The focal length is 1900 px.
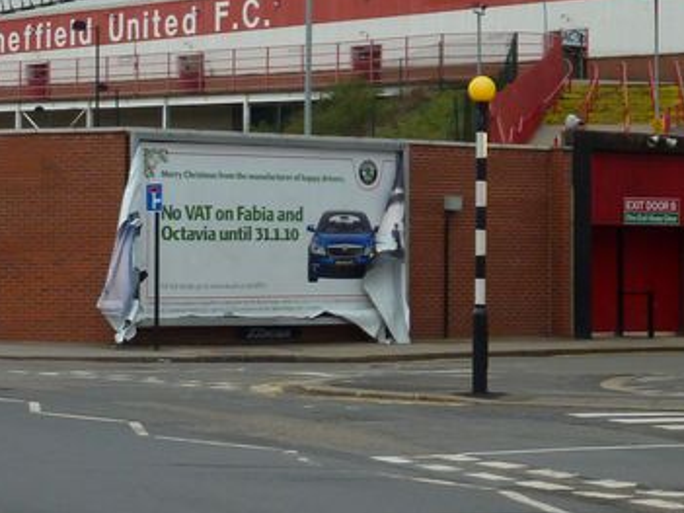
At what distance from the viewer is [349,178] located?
40366 millimetres

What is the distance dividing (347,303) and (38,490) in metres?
25.1

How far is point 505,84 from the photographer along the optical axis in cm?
5735

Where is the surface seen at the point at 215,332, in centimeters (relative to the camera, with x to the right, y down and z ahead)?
(-258, 154, 3897)

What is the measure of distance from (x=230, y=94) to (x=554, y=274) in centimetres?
2481

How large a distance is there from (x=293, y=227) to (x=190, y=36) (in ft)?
132

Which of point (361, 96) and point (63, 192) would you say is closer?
point (63, 192)

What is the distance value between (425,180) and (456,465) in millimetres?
23883

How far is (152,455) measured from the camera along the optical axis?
711 inches

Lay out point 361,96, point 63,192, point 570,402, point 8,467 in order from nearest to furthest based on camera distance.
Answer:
point 8,467, point 570,402, point 63,192, point 361,96

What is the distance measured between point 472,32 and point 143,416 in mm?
48902

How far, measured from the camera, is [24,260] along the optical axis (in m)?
38.4

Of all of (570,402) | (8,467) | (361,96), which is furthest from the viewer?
(361,96)

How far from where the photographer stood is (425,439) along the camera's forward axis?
20.1 m

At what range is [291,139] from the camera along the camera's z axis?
1559 inches

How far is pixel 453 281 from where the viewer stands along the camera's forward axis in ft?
137

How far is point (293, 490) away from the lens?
51.2 ft

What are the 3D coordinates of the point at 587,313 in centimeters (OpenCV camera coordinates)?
(551, 127, 4263)

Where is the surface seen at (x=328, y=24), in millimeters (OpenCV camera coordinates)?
(-550, -9236, 75353)

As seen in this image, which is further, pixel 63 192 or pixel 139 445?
pixel 63 192

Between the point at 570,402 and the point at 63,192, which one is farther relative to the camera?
the point at 63,192

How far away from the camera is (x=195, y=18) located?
7861 cm

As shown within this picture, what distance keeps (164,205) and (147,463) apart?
20.9 meters
